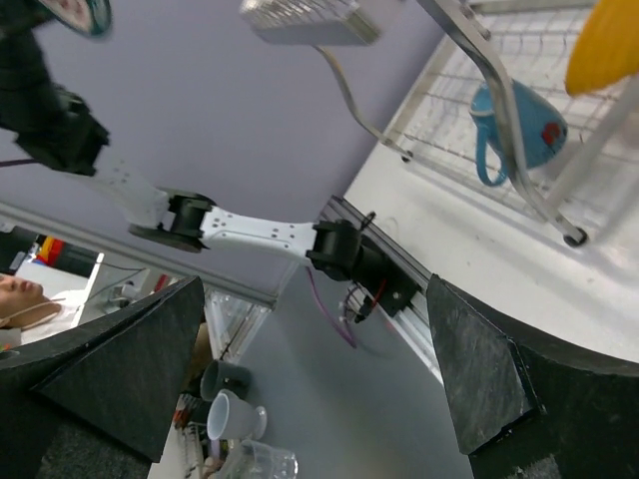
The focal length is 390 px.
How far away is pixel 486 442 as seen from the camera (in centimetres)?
9.3

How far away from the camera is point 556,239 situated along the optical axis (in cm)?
47.6

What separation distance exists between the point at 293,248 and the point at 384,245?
18.8cm

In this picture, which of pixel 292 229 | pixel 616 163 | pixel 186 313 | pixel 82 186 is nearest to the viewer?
pixel 186 313

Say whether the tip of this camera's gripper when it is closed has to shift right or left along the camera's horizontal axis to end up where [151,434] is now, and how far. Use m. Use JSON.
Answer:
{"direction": "left", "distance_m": 0.043}

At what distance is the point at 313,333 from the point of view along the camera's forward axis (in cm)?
79.7

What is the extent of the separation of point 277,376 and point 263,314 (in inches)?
7.61

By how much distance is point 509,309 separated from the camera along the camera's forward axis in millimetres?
491

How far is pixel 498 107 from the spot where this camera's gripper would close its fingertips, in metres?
0.275

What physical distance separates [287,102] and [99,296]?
0.641 m

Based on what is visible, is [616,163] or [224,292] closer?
[616,163]

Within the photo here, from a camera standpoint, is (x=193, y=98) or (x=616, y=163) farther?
(x=193, y=98)

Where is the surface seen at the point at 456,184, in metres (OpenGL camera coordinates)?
(0.213, 0.088, -0.646)

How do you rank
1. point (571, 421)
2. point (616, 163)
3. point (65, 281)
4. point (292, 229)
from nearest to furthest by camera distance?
1. point (571, 421)
2. point (616, 163)
3. point (292, 229)
4. point (65, 281)

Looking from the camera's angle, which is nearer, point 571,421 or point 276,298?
point 571,421

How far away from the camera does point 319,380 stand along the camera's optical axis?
72.4 cm

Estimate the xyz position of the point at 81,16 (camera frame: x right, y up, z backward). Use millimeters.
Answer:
(-187, 168, -294)

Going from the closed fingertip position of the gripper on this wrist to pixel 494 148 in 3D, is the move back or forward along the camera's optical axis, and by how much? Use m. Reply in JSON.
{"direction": "forward", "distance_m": 0.322}

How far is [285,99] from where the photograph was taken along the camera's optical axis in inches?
31.93

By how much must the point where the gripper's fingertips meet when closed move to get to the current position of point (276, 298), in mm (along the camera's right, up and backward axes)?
(-123, -134, -826)

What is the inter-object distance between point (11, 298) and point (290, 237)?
138.1 centimetres

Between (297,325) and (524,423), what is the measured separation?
80.1 cm

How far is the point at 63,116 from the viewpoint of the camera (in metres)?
0.425

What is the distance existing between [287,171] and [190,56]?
29.4 centimetres

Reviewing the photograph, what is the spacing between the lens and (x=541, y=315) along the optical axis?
0.456 m

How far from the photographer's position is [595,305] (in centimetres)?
41.5

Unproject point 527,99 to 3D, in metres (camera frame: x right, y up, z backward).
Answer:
(0.223, 0.154, -0.433)
